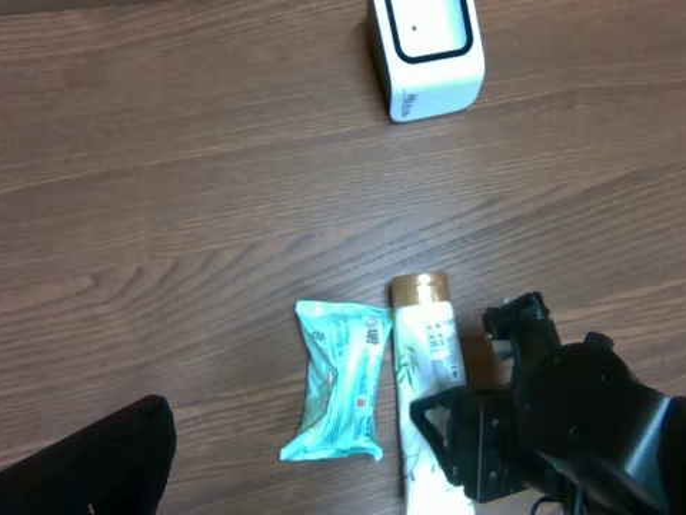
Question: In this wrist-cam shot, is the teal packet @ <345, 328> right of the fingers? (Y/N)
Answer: N

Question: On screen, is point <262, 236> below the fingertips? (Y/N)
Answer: N.

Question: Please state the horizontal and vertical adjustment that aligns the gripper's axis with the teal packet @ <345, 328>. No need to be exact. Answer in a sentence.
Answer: In gripper coordinates, pointing the fingers straight at the teal packet @ <345, 328> calls for a shift of 2 in left and 6 in down.

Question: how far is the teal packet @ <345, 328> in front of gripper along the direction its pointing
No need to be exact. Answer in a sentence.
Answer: The teal packet @ <345, 328> lies ahead of the gripper tips, along the gripper axis, by 10 in.

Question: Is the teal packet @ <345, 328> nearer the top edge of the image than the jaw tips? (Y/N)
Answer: Y.

